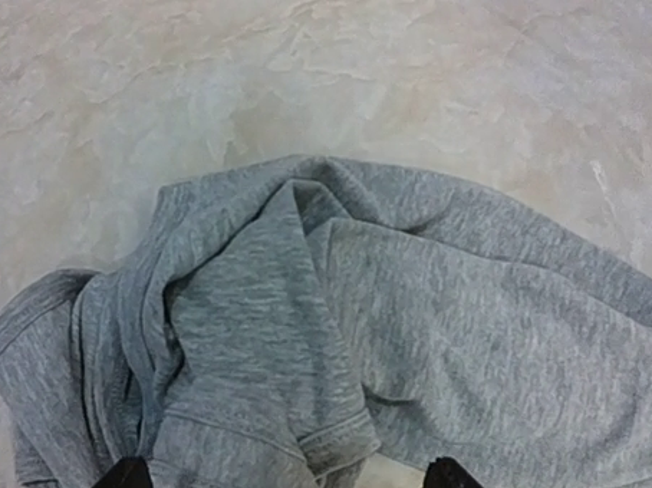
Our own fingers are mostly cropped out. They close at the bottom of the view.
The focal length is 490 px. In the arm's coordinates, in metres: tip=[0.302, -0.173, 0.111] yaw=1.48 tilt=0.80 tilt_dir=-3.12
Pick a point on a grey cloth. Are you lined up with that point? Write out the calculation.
Grey cloth: pixel (312, 313)
Spot straight below the gripper: (307, 458)
Offset right in the picture ~ 0.003 m
Offset up in the picture ~ 0.048 m
Picture right, in the arm's axes = (cos(yaw), sin(yaw)) = (cos(1.48), sin(1.48)) = (0.091, 0.996)
Picture up, in the arm's axes = (-sin(yaw), cos(yaw)) = (-0.996, 0.091)
Move = offset right * picture right + offset up * picture up = 0.003 * (0.091, 0.996) + 0.048 * (-0.996, 0.091) = (-0.048, 0.007) m
Goal = tip + move = (0.302, -0.173) + (-0.048, 0.007) = (0.254, -0.166) m
Distance to move = sqrt((-0.048)**2 + 0.007**2) = 0.049 m
Lined up (within 0.02 m)? 0.049 >= 0.02, so no
